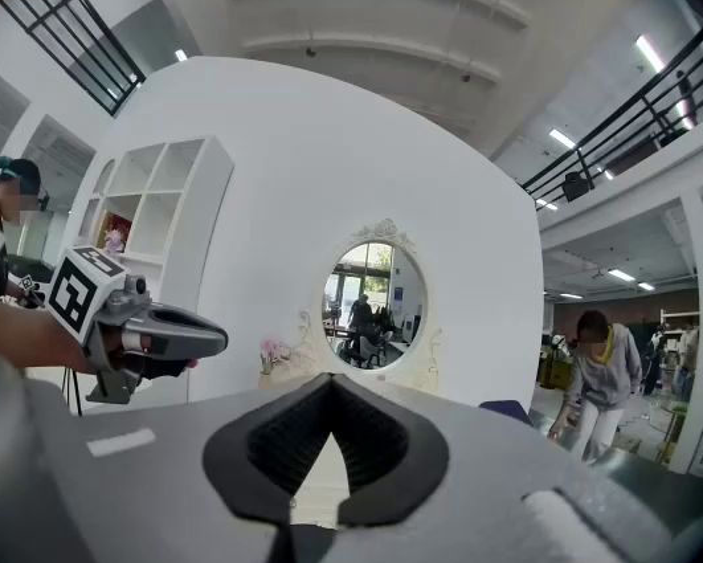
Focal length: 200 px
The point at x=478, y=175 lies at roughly 102.6 centimetres from the camera.
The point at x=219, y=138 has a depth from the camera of 87.9 centimetres.
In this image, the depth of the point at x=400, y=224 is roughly 90.1 centimetres.
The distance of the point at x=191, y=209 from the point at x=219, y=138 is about 59.8 centimetres.
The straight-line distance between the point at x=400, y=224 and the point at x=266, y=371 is 86.0 centimetres.
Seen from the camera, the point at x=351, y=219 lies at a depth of 88.3 centimetres.
